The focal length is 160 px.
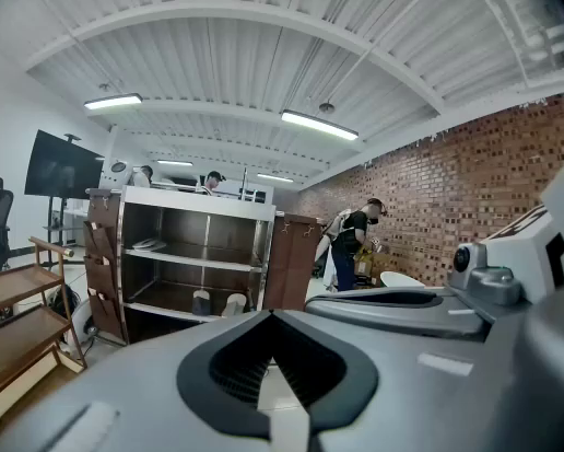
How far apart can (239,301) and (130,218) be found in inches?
29.95

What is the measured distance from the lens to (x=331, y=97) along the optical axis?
2.021 m

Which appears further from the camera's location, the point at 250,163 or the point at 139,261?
the point at 250,163

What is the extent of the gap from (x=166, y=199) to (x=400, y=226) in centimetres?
263.1

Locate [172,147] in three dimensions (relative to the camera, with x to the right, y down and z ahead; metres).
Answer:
(-3.213, -2.398, 4.048)

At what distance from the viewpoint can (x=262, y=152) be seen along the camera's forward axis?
4100mm

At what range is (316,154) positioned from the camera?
4015 mm

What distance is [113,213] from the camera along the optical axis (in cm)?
56.7

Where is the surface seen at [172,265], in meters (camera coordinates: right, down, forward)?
(-0.786, 0.281, 1.015)

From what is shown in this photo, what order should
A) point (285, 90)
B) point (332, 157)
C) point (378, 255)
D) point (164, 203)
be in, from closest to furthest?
point (164, 203)
point (285, 90)
point (378, 255)
point (332, 157)

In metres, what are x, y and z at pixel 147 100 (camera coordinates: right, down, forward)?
(-2.319, -2.288, 1.957)

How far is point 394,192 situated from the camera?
2.266 m

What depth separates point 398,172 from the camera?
220.7cm

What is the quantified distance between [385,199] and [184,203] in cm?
275.1

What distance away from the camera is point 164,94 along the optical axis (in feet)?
6.347

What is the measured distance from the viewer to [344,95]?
191.8 centimetres

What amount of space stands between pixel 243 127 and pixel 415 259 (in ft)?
12.333

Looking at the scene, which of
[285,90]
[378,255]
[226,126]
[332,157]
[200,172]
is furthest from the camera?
[200,172]

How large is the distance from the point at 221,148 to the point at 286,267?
4169 millimetres

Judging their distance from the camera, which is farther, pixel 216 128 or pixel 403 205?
pixel 216 128

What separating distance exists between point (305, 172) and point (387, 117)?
303.3cm

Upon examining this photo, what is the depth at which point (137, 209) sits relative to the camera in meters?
0.698
